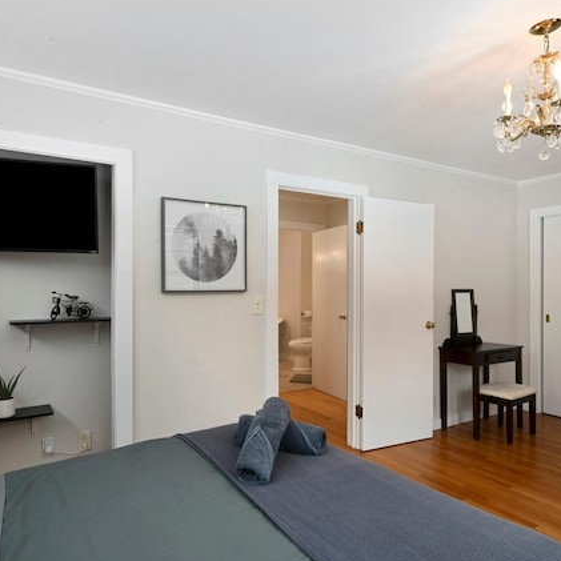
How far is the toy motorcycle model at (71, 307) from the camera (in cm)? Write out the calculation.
Edge pixels: (50, 307), (93, 307)
True span ≈ 27.5 cm
Span in the image = 93 - 50 = 43 px
Focal length ≈ 440 px
Distance = focal length * true span / span in the image = 440 * 27.5 / 43 = 281.4 cm
